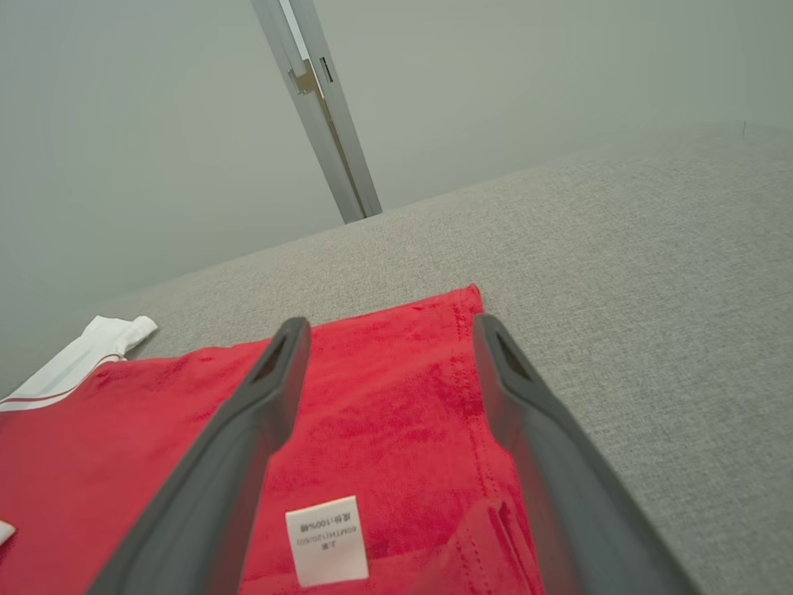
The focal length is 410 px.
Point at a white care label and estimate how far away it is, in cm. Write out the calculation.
Location: (323, 535)
Opposite edges: (292, 549), (361, 536)
Apparent size = √((361 − 292)² + (549 − 536)²) = 70 px
Physical size ≈ 2.8 cm
Distance = focal length × physical size / apparent size = 410 × 2.8 / 70 = 16.4 cm
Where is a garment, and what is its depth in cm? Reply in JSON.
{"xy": [63, 465], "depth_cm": 25.3}
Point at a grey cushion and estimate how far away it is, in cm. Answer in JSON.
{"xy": [683, 259], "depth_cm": 23.5}
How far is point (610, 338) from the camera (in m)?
0.208
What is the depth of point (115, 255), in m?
0.775
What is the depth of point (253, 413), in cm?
7.7
